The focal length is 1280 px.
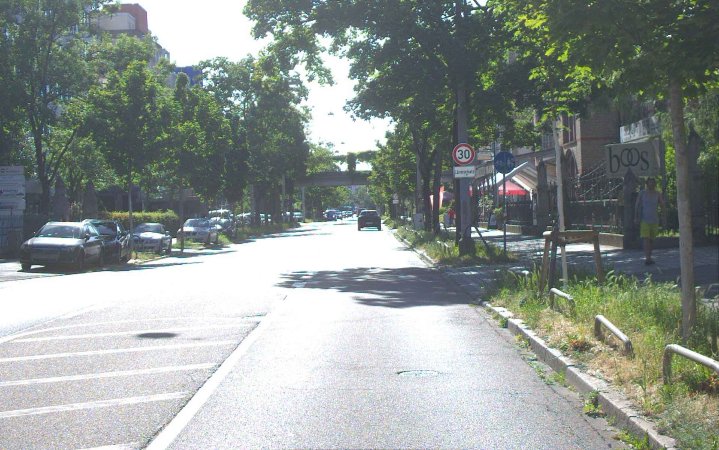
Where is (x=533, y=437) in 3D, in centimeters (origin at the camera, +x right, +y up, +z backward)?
(114, -139, -827)

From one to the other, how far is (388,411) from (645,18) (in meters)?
3.66

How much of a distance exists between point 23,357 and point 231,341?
7.75 feet

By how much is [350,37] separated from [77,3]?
26.2 m

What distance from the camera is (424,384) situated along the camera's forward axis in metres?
10.7

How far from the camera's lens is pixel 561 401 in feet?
32.1

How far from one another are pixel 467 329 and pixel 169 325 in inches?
144

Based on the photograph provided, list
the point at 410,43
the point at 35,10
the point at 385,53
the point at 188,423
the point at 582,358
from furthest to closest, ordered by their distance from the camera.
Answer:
the point at 35,10 > the point at 385,53 > the point at 410,43 > the point at 582,358 > the point at 188,423

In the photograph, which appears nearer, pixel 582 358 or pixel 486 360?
pixel 582 358

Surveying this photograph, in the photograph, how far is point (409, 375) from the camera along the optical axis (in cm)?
1109

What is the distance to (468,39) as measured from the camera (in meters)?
33.7

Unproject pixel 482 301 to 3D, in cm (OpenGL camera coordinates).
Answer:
(192, -122, -1958)

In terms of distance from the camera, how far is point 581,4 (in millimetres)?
10064

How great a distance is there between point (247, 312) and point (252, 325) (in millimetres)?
2030

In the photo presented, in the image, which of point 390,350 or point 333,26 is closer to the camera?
point 390,350

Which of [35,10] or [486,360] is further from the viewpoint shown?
[35,10]

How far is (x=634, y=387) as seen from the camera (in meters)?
9.46

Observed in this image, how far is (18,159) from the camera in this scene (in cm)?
6105

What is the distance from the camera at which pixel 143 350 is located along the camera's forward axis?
13008 mm

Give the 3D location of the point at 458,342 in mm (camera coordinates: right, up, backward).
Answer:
(1093, -1302, -13841)

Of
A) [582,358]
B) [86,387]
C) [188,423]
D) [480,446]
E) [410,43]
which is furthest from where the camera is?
[410,43]

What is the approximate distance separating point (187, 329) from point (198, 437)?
708cm

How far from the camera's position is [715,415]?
7.78 meters
